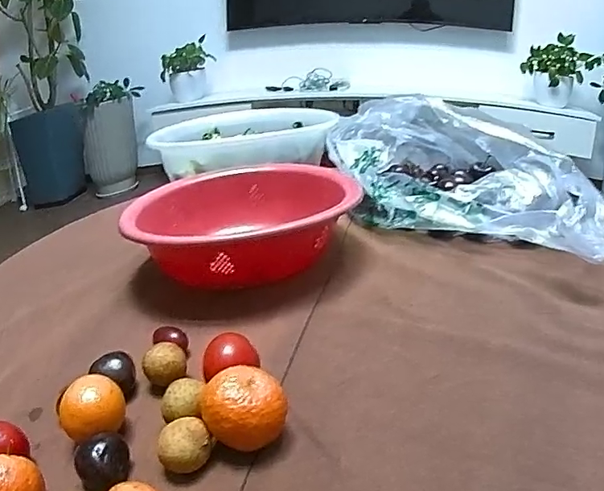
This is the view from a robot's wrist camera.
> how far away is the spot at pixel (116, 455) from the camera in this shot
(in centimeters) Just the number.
20.9
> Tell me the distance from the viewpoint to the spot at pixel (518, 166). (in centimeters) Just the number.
47.0
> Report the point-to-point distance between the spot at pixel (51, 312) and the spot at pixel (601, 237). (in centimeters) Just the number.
46.3
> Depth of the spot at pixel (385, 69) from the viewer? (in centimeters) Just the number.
230.6
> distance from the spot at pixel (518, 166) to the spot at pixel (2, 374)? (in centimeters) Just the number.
49.4
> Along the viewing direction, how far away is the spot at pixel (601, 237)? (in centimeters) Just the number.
35.3
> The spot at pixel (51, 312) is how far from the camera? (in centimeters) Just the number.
39.3
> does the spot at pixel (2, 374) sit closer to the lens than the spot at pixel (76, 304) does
Yes.
